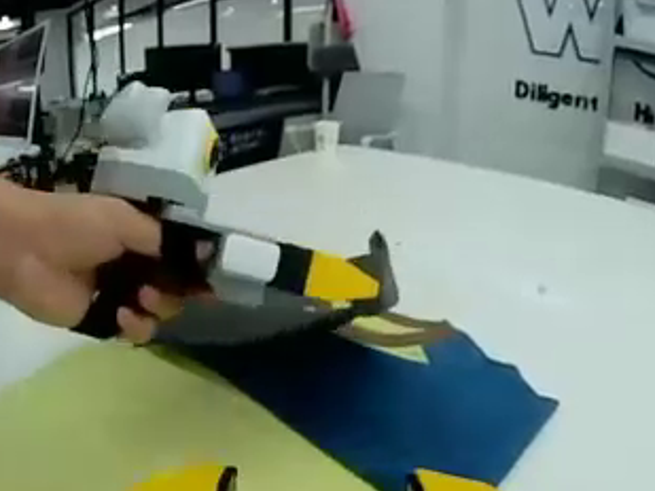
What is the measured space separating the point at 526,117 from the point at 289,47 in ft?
6.34

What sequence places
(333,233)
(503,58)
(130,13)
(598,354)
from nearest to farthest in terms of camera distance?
(598,354) → (333,233) → (503,58) → (130,13)

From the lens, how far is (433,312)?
1.449 feet

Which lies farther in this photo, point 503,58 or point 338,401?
point 503,58

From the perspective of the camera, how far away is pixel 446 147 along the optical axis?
2664 mm

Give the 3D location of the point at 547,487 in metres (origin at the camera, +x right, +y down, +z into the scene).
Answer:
(0.145, 0.155, 0.235)

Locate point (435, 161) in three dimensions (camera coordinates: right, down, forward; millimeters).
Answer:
(275, -214, 1107)

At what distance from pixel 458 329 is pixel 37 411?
14.81 inches

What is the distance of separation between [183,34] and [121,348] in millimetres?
5112

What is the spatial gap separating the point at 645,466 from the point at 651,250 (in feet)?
1.66

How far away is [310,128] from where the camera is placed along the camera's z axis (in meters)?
2.51

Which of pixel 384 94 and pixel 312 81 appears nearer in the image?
pixel 384 94

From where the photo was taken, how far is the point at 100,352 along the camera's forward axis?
363 mm

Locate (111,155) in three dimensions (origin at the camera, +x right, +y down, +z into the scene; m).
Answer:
(-0.125, -0.054, 0.236)

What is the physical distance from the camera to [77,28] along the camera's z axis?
17.429 feet

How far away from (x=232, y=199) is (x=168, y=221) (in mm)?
559

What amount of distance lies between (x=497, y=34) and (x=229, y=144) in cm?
171.8

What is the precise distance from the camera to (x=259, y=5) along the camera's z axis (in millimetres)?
3876

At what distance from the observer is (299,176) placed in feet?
3.05

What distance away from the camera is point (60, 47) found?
17.168 feet

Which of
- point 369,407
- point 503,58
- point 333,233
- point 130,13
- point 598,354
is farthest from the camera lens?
point 130,13

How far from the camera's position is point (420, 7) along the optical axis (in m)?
2.34

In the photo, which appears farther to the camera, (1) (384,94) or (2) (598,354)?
(1) (384,94)
